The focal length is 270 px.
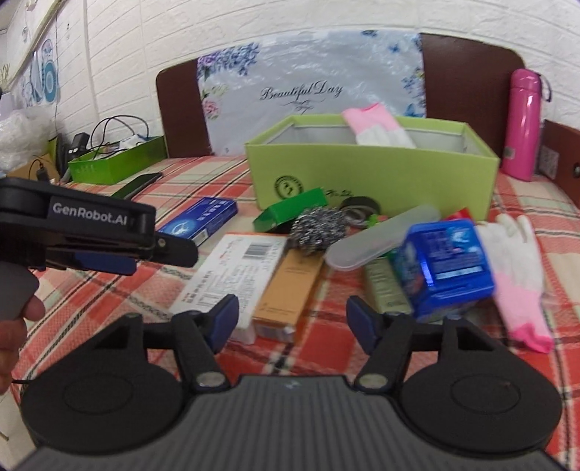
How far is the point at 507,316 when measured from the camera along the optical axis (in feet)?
0.426

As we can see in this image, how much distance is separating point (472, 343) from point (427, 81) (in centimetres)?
48.7

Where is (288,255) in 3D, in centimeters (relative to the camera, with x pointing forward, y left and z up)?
(22.9, 0.1, -1.7)

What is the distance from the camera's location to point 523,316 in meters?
0.123

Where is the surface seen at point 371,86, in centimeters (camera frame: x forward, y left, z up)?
(44.1, -14.9, 27.4)

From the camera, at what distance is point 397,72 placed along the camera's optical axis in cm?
40.9

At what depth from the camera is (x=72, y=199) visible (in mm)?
86

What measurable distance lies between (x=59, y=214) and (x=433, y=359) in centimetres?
20.4

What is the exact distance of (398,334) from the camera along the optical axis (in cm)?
7.8

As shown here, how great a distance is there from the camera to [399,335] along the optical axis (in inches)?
3.05

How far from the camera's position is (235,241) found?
0.259 metres

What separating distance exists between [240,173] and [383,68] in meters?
0.326

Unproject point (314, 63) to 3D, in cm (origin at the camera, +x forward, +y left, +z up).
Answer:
(45.6, -4.6, 32.7)

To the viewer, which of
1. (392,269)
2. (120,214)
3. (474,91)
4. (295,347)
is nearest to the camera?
(120,214)

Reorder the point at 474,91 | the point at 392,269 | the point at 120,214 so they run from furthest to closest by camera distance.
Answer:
the point at 474,91, the point at 392,269, the point at 120,214

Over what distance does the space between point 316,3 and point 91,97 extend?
0.858 m

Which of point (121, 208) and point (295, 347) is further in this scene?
point (295, 347)

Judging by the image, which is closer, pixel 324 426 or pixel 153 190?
pixel 324 426

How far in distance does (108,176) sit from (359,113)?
0.589 meters

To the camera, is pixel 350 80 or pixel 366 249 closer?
pixel 366 249

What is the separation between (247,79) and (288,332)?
53.0 centimetres

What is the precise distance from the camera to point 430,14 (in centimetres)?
33.6

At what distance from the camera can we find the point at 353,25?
405 mm
